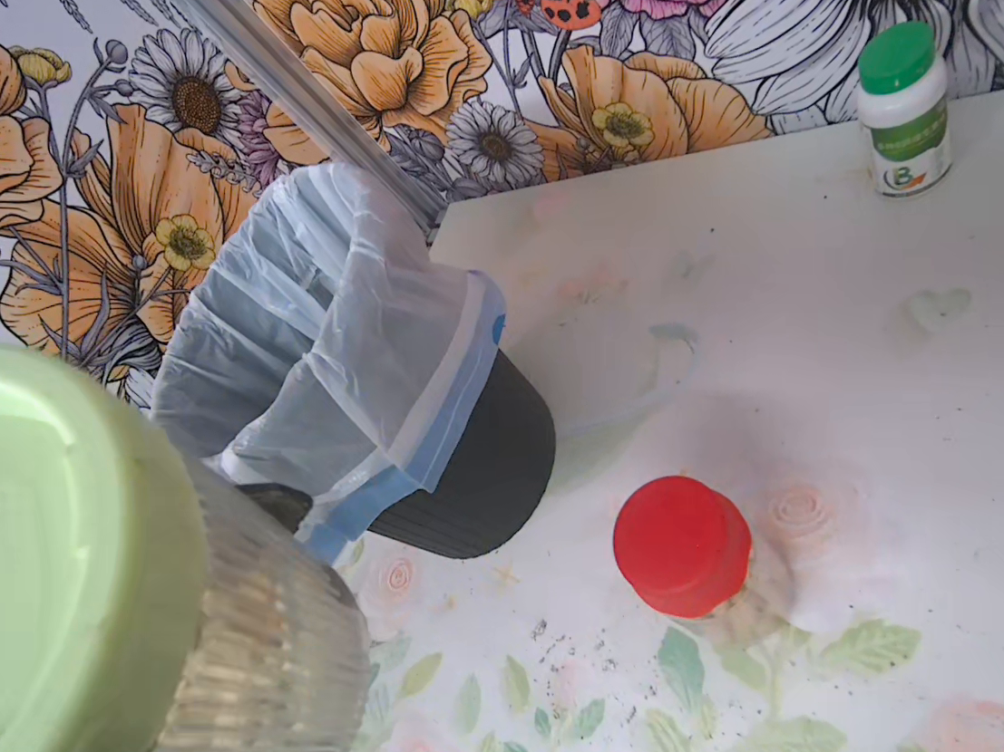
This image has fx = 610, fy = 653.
Operator: One statement says the red lid is right of the image centre; another says it is left. Which should be accepted, the second or the first?
Robot: the first
Operator: If you ran np.flipud on the photo, which side would the red lid appear on, right or left?
Robot: right
